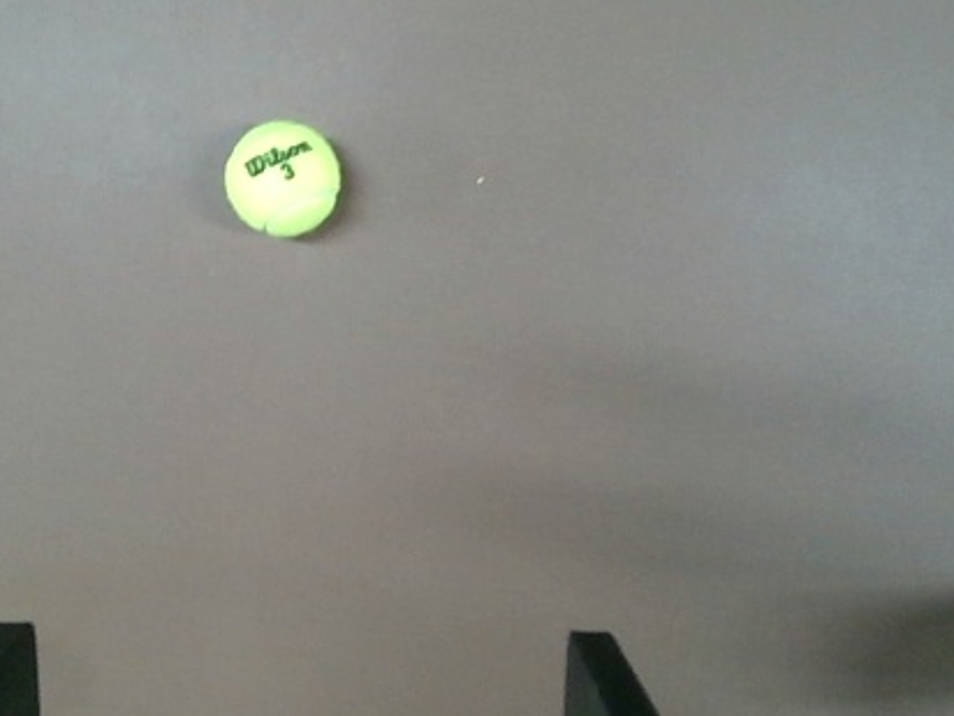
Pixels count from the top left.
Query: If we only count the gripper's forward direction, how far is the ball seen at <283, 174> from the fingertips?
1: 0.18 meters
2: 0.09 meters
3: 0.37 meters
Result: 3: 0.37 meters
Query: What translation, sideways and vertical only, points the jaws at the ball seen at <283, 174>?
1: 0.03 meters left, 0.13 meters down
2: 0.03 meters left, 0.13 meters up
3: 0.03 meters right, 0.13 meters down
4: 0.03 meters right, 0.13 meters up
Result: 2: 0.03 meters left, 0.13 meters up
